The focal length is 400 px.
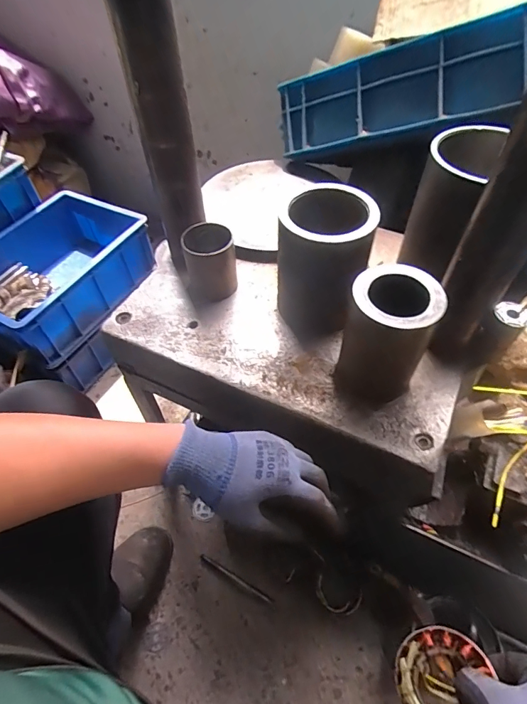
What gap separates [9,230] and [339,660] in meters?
1.166

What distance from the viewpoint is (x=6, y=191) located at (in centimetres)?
95.8

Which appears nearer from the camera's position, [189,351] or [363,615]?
[189,351]

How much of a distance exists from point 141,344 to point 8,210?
2.332ft

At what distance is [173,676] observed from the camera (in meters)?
0.668

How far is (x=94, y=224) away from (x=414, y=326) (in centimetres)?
98.0

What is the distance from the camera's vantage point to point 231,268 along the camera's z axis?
554mm

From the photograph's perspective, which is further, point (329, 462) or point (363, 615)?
point (363, 615)

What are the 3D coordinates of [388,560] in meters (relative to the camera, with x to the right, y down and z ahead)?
(0.220, 0.367, 0.708)

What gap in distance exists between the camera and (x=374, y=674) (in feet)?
2.173

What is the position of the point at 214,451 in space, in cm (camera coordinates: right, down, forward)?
(-4.7, 9.6, 38.6)

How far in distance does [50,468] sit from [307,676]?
1.943ft

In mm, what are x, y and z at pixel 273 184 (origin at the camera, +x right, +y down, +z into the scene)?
(19, -313, 749)

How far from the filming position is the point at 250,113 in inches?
40.07

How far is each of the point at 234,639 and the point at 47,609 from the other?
427mm

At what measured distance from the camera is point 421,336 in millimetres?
388

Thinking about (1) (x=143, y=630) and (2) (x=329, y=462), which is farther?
(1) (x=143, y=630)

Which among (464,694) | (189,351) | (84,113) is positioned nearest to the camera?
(464,694)

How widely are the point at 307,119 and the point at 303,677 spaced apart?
94.3cm

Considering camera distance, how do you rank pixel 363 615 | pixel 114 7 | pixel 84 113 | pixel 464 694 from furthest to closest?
1. pixel 84 113
2. pixel 363 615
3. pixel 114 7
4. pixel 464 694

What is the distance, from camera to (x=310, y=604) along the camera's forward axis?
2.327 feet

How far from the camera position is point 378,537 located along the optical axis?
2.393 feet

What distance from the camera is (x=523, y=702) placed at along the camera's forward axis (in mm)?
306
